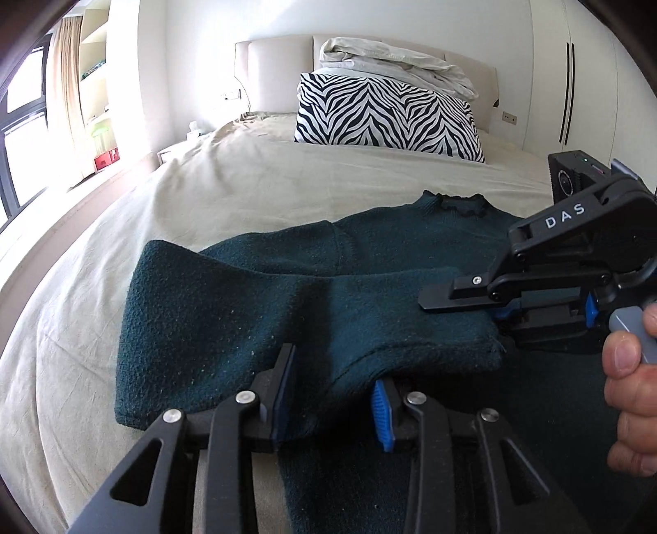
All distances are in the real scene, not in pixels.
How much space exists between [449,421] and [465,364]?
0.037 m

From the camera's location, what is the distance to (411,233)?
25.6cm

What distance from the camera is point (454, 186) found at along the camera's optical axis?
393 mm

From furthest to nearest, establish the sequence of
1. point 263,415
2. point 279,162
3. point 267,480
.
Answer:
1. point 279,162
2. point 267,480
3. point 263,415

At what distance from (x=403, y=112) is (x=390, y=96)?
69 mm

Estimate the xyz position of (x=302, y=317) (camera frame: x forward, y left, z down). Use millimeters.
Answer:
(135, 14, 18)

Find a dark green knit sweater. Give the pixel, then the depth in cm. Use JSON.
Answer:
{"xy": [255, 288], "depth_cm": 14.4}

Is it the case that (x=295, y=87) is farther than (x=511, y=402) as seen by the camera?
Yes

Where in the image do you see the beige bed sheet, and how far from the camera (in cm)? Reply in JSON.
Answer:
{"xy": [246, 185], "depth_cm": 37.3}

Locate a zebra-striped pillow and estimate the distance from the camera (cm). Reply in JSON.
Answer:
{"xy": [385, 115], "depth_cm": 60.5}

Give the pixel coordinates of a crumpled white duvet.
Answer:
(393, 62)

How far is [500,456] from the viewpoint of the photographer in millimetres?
45

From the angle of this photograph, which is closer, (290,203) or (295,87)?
(290,203)

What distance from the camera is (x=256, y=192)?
1.151ft

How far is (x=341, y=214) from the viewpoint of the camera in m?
0.296

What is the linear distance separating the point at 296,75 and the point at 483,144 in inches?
47.79

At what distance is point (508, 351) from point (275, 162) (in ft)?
1.654

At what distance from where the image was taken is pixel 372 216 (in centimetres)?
27.7

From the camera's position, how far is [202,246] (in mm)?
243

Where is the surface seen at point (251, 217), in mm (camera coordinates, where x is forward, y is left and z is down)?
(290, 94, -81)

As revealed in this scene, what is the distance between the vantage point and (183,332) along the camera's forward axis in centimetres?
10.9
